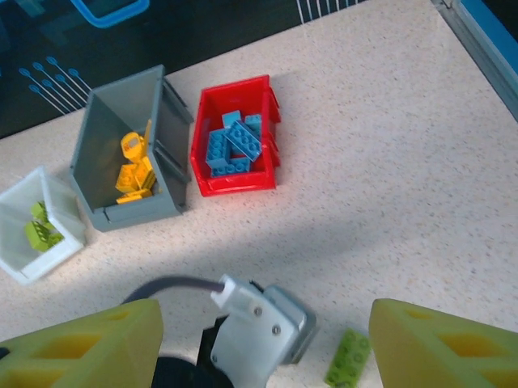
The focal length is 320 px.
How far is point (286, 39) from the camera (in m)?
0.644
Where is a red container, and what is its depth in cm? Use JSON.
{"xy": [251, 96], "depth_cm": 52.8}
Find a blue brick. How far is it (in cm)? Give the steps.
Position in the image: (241, 137)
Edges: (231, 126), (259, 154)
Size in the image = √((259 − 231)² + (154 − 126)²) = 40 px
Real size ≈ 6.4 cm
Distance from the camera = focal length × real size ÷ size in the image = 320 × 6.4 ÷ 40 = 51.2 cm
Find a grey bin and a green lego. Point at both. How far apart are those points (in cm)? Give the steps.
Grey bin: at (121, 107), depth ≈ 60.1 cm
Green lego: at (351, 356), depth ≈ 34.2 cm
Gap across the image ≈ 50.1 cm
Depth gap = 60.1 − 34.2 = 25.9 cm
Distance = √(gap across the image² + depth gap²) = √(50.1² + 25.9²) = 56.4 cm
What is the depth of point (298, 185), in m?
0.482
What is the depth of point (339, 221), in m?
0.436
